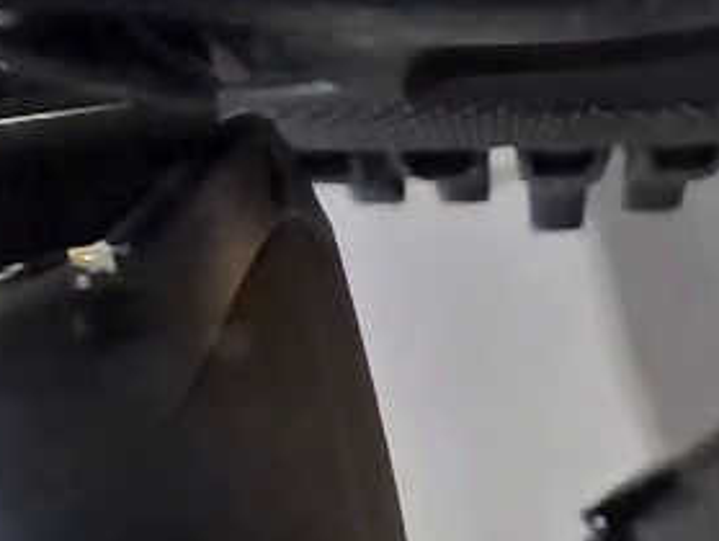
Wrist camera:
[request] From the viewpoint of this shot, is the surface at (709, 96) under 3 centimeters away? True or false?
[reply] False
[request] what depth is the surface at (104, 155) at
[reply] 6.9 centimeters
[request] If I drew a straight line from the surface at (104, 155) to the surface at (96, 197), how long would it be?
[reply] 0.4 centimeters
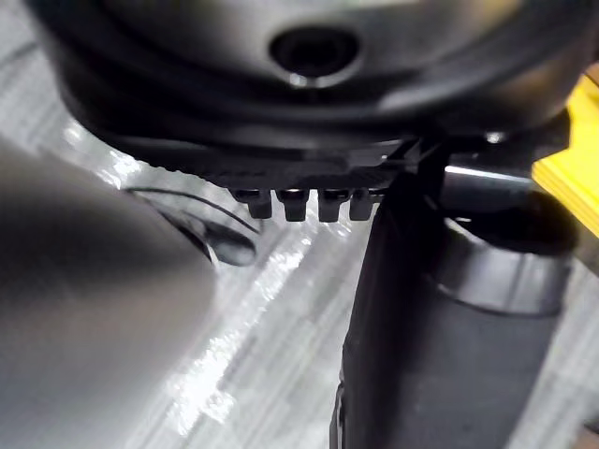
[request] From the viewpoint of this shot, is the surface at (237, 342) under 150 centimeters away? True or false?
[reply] True
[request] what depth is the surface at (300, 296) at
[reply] 63.2 centimeters
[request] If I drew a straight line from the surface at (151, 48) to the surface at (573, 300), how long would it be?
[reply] 107.0 centimeters
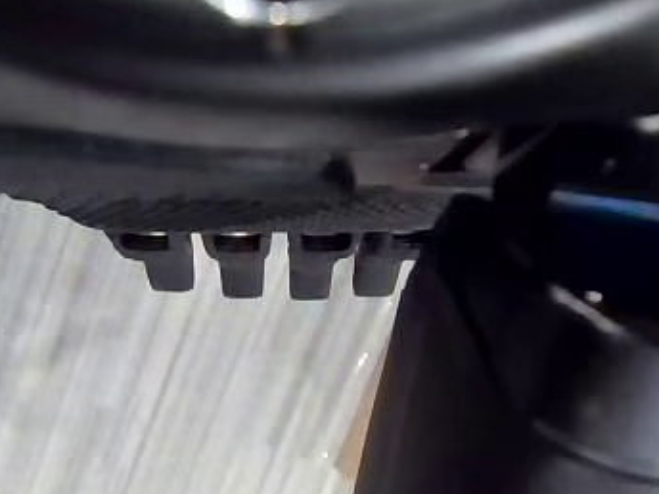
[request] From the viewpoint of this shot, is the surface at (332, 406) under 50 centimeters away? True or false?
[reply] False
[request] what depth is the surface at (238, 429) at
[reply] 99.2 centimeters
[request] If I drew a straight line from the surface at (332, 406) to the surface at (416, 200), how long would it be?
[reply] 113.3 centimeters
